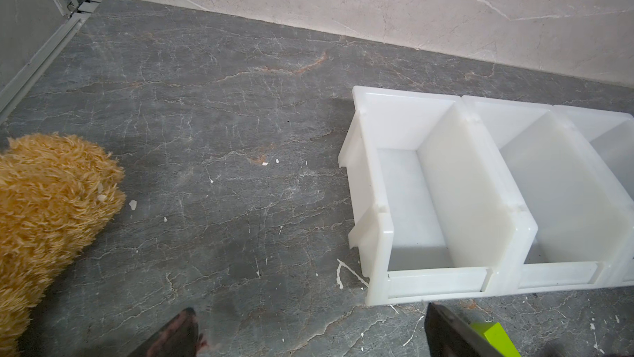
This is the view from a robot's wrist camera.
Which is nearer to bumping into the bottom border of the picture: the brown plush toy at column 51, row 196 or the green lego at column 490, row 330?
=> the green lego
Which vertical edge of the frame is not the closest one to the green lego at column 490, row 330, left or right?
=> left
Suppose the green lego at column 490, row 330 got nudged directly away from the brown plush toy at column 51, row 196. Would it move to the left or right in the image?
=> right
